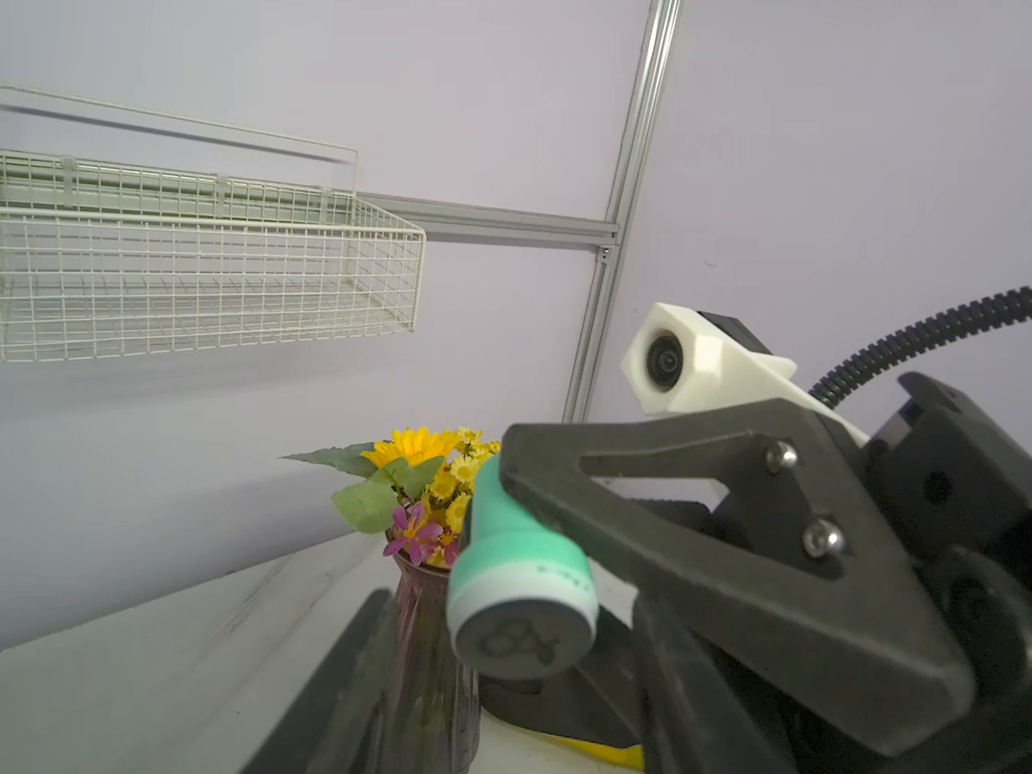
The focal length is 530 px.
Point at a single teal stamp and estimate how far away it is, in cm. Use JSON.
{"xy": [518, 574], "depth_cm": 8.5}
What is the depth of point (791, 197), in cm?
64.6
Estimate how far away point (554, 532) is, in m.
0.10
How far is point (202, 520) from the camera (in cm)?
56.0
